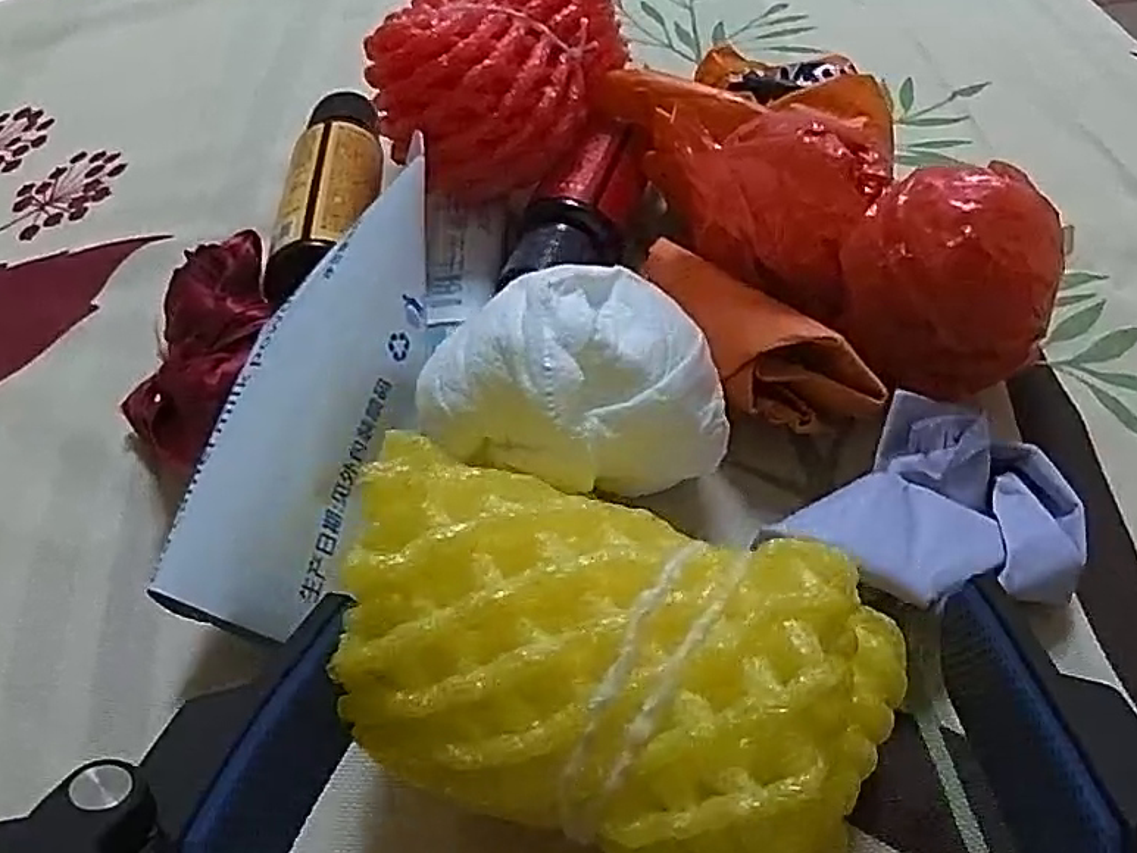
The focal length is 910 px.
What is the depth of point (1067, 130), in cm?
26.0
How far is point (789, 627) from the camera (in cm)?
9.5
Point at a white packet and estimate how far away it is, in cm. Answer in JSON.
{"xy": [337, 440], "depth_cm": 13.3}
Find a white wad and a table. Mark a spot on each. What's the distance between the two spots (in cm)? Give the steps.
White wad: pixel (572, 396), depth ≈ 12.4 cm
Table: pixel (33, 556), depth ≈ 14.4 cm
Offset in the image plane ≈ 11.4 cm
Depth offset = 14.4 - 12.4 = 2.0 cm
Distance = √(offset in the image plane² + depth offset²) = √(11.4² + 2.0²) = 11.6 cm
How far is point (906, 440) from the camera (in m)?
0.144
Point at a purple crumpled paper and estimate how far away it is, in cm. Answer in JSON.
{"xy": [955, 514], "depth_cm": 13.8}
